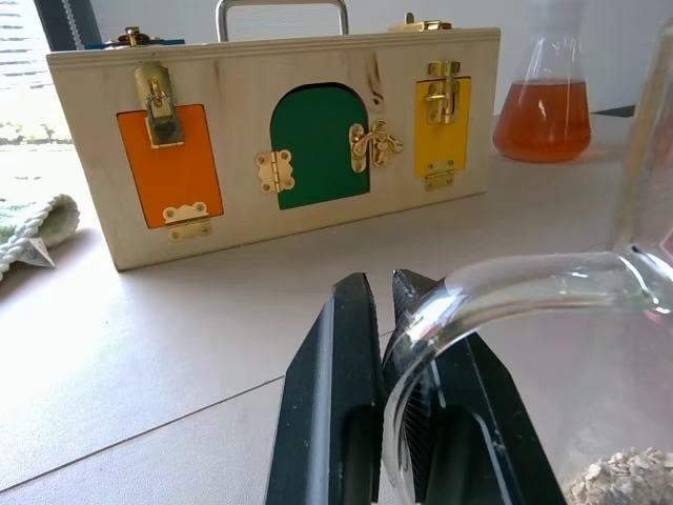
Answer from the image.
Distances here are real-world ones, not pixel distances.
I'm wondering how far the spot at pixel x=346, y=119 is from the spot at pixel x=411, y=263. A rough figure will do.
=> About 0.11 m.
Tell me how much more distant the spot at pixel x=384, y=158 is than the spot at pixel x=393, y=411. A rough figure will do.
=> About 0.24 m.
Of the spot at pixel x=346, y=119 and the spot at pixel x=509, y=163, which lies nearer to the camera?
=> The spot at pixel x=346, y=119.
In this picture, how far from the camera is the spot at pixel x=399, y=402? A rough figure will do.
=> About 0.07 m.
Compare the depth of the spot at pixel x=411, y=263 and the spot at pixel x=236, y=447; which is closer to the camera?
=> The spot at pixel x=236, y=447.
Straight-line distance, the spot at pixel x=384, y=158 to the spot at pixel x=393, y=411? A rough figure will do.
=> About 0.26 m.
